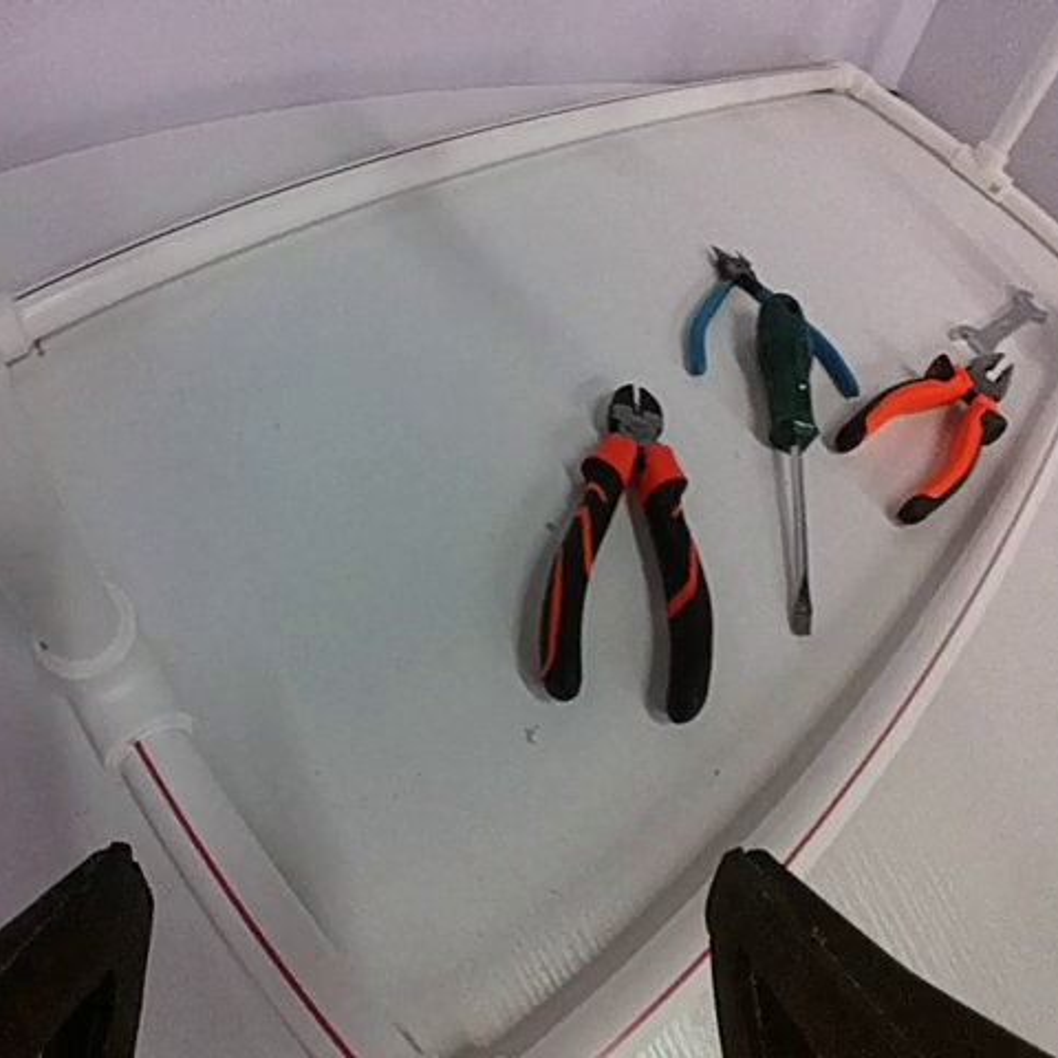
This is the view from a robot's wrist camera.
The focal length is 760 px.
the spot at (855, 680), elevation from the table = 0.0 in
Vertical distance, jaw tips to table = 5.8 in
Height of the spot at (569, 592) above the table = 0.7 in
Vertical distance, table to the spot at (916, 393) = 0.7 in
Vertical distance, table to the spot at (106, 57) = 2.3 in
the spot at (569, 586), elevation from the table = 0.7 in
